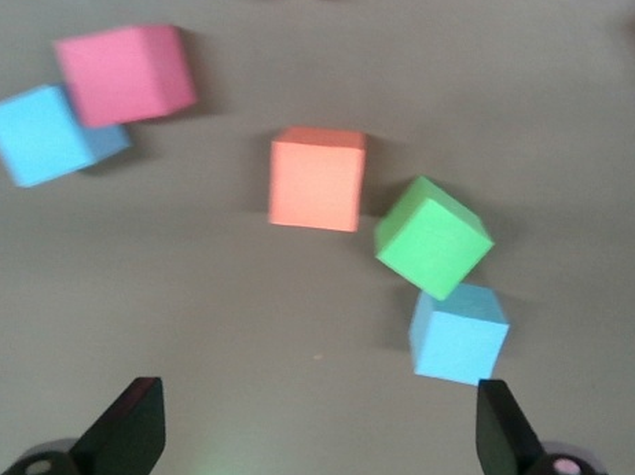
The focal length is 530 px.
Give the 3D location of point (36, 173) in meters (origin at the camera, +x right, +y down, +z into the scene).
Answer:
(-0.204, -0.047, 0.397)

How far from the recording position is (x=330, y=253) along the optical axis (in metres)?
0.46

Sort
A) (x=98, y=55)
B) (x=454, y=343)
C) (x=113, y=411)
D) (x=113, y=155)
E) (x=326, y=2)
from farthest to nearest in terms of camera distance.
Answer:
(x=113, y=155) > (x=454, y=343) > (x=326, y=2) > (x=98, y=55) > (x=113, y=411)

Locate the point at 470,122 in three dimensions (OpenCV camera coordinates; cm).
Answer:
(12.1, -9.0, 40.9)

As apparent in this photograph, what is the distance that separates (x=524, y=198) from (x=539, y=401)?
0.21 metres

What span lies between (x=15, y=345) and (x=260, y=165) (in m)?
0.31

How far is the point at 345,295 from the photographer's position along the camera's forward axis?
0.48m

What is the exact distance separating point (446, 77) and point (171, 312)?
0.32 meters

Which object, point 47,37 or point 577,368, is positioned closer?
point 47,37

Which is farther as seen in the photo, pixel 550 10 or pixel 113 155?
pixel 113 155

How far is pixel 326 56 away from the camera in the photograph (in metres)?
0.40

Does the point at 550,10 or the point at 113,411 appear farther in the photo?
the point at 550,10

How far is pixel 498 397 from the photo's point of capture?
136 mm

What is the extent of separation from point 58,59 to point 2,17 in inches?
1.97

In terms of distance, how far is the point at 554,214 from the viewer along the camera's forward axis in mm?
431

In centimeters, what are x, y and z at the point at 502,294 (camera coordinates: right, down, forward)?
(16.3, 5.0, 46.3)

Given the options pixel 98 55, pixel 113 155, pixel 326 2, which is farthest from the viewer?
pixel 113 155

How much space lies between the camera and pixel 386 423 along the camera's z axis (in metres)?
0.53

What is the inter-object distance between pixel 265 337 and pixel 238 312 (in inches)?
1.38

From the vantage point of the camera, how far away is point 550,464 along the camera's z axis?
10.6 cm

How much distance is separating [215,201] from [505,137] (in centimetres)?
24.4

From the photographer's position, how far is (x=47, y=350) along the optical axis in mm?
532

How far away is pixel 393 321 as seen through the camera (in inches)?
19.05
